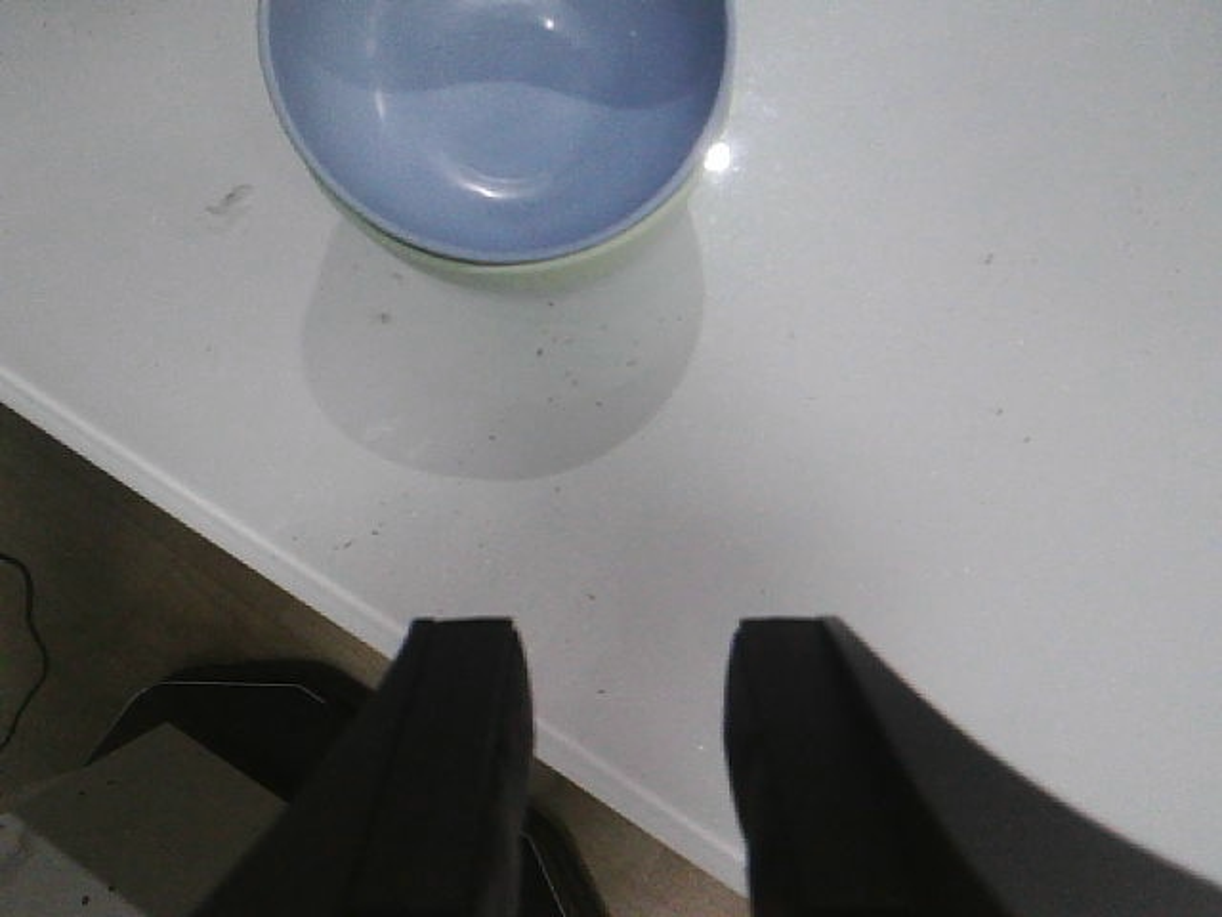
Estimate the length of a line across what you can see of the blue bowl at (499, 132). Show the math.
Real size: about 12.0 cm
Edge pixels: (287, 131), (709, 131)
Size in pixels = 709 - 287 = 422 px
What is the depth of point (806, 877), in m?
0.076
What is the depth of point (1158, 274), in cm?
32.6
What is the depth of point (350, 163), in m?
0.291
